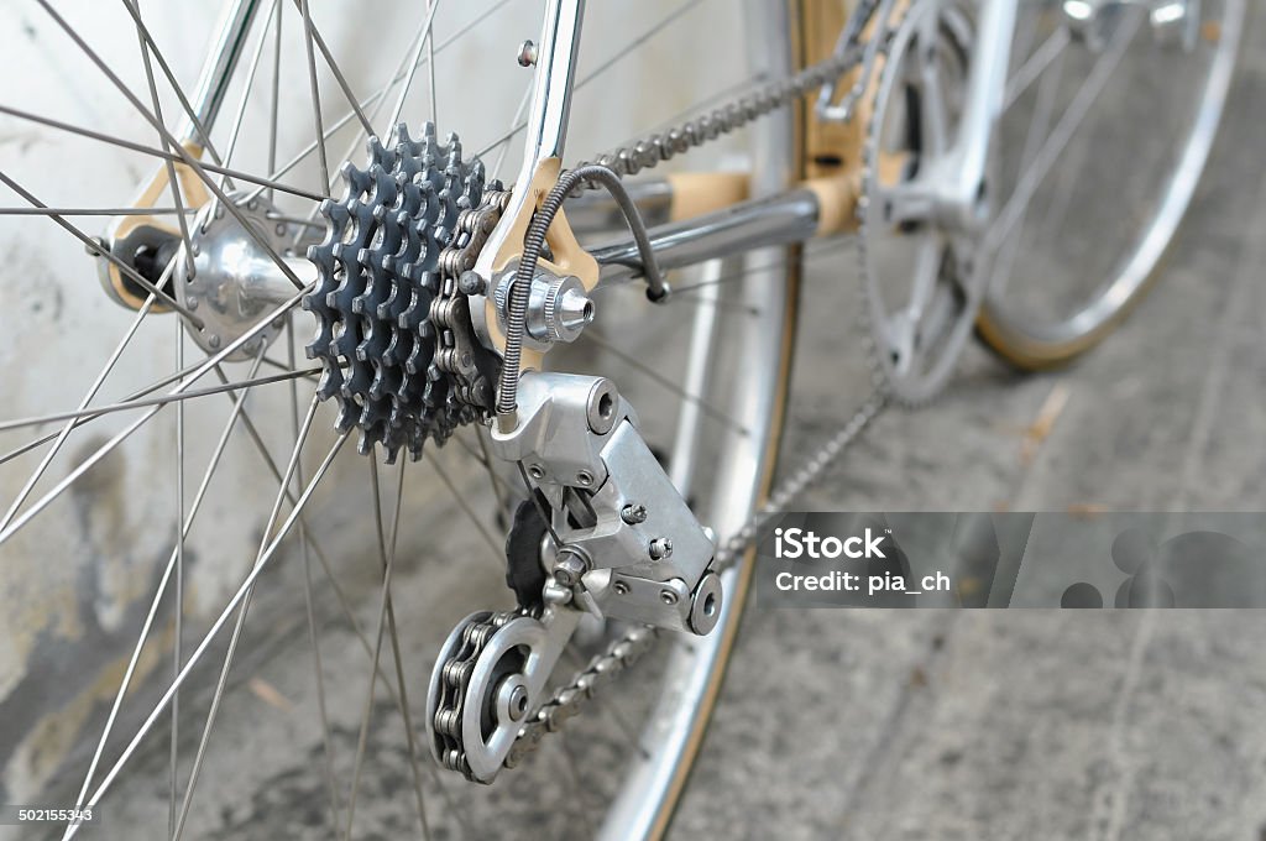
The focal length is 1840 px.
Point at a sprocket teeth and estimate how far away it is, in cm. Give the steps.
Location: (390, 287)
Opposite edges: (367, 453), (403, 123)
Span in the image = √((403 − 367)² + (453 − 123)²) = 332 px
Physical span ≈ 9.1 cm
Depth = focal length × physical span ÷ span in the image = 1840 × 9.1 ÷ 332 = 50.4 cm
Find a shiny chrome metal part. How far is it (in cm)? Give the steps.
Location: (611, 503)
Opposite edges: (529, 371), (694, 632)
Span in the image = √((694 − 529)² + (632 − 371)²) = 309 px
Physical span ≈ 8.8 cm
Depth = focal length × physical span ÷ span in the image = 1840 × 8.8 ÷ 309 = 52.4 cm
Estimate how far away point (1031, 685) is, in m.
0.755
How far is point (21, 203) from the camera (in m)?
0.622
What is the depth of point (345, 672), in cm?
77.1
